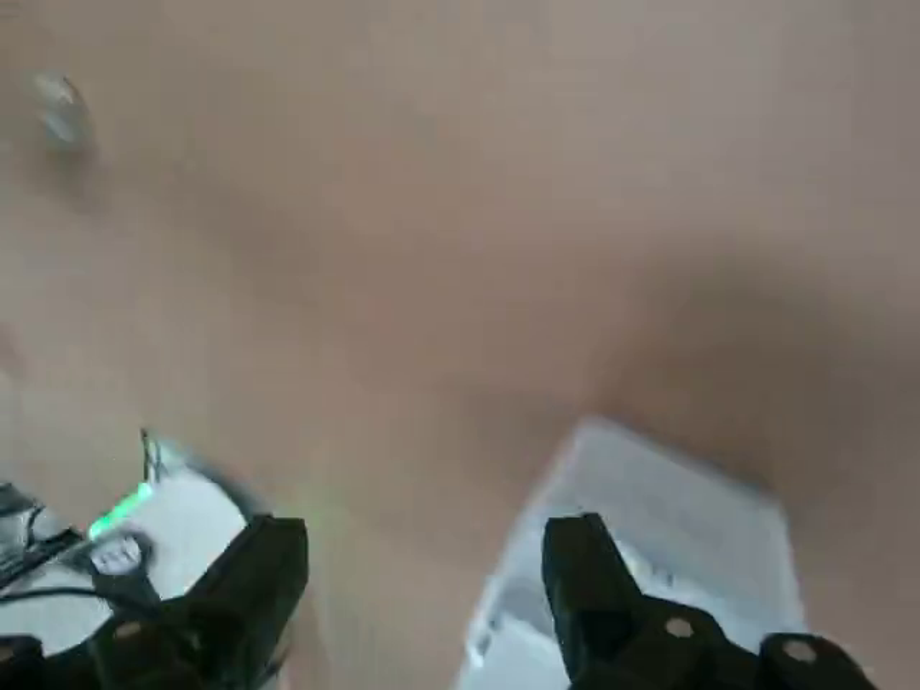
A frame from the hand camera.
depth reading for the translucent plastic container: 12.4 inches
